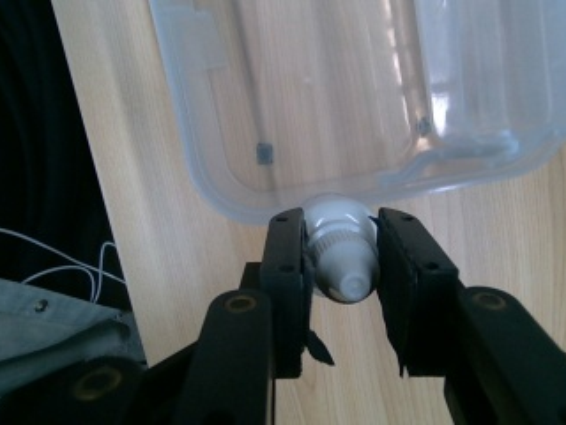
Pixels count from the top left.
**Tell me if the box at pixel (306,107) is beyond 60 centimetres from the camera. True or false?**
False

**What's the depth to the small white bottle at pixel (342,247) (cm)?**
9.1 centimetres

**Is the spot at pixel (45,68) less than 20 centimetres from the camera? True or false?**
False

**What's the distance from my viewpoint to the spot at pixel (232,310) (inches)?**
2.7 inches

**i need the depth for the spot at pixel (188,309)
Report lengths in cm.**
29.3 centimetres

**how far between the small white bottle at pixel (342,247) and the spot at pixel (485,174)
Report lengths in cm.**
24.6 centimetres

